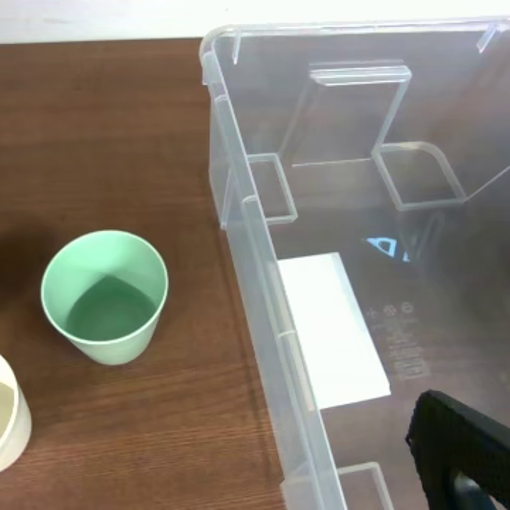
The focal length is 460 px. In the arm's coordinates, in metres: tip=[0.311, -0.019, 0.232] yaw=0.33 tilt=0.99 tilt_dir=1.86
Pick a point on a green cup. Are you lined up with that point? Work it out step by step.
Green cup: pixel (105, 274)
Where the gripper would land, going straight down: (170, 492)
Error right in the picture ≈ -0.052 m
Error up in the picture ≈ 0.141 m
Picture right, in the arm's axes = (cos(yaw), sin(yaw)) = (cos(0.33), sin(0.33)) = (0.946, 0.324)
Picture up, in the arm's axes = (-sin(yaw), cos(yaw)) = (-0.324, 0.946)
Move = error right × picture right + error up × picture up = -0.052 × (0.946, 0.324) + 0.141 × (-0.324, 0.946) = (-0.095, 0.117) m
New position = tip + move = (0.311, -0.019) + (-0.095, 0.117) = (0.216, 0.098) m
Distance to move = √((-0.095)² + 0.117²) = 0.151 m
Lined up (within 0.02 m)? 0.151 ≥ 0.02, so no
